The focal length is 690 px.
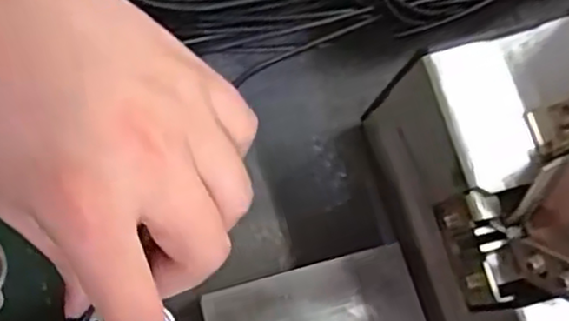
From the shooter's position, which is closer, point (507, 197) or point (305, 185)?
point (507, 197)

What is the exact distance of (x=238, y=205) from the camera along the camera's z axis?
0.22 m

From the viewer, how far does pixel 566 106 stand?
0.24 meters

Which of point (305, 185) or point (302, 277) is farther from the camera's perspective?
point (305, 185)

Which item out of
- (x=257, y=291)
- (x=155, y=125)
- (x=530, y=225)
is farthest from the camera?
(x=257, y=291)

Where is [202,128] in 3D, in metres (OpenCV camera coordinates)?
(-0.025, -0.010, 0.211)

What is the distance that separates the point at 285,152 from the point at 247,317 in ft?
0.26

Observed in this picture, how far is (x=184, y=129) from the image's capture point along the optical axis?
204 millimetres

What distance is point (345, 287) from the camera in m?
0.27

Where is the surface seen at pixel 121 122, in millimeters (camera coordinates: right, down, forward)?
(-44, -10, 186)

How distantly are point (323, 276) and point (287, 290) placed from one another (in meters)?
0.01

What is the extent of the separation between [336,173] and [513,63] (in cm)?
9.4

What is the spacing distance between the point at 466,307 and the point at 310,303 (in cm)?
5.5

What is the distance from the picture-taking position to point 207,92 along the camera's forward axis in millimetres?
215

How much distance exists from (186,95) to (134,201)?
37mm

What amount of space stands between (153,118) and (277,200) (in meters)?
0.12

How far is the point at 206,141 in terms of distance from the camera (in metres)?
0.21

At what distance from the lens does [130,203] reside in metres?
0.19

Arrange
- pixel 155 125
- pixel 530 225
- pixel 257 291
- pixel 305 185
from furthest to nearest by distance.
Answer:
pixel 305 185, pixel 257 291, pixel 530 225, pixel 155 125

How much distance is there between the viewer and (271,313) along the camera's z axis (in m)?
0.26

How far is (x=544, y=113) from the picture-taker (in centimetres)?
23.9

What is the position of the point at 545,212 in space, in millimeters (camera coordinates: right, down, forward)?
(78, 16, 225)

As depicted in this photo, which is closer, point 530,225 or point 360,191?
point 530,225
